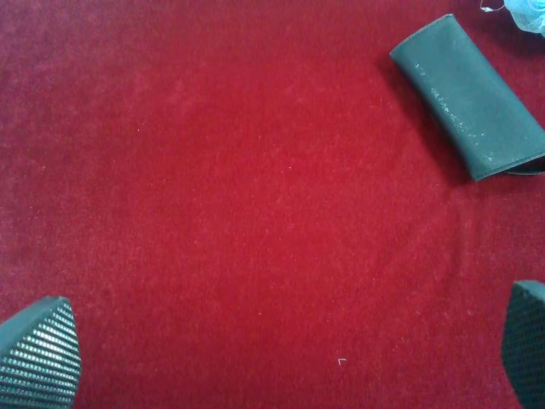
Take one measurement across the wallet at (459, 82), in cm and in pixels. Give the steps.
Actual size ≈ 16.7 cm
Endpoints: (422, 27), (522, 175)
Apparent size = √((522 − 422)² + (175 − 27)²) = 179 px
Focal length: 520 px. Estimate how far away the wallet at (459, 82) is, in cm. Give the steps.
Distance = focal length × actual size / apparent size = 520 × 16.7 / 179 = 48.5 cm
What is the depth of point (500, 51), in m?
0.525
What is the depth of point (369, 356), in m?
0.358
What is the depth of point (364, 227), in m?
0.414
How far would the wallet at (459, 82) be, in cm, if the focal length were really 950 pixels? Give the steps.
Distance = focal length × actual size / apparent size = 950 × 16.7 / 179 = 88.6 cm
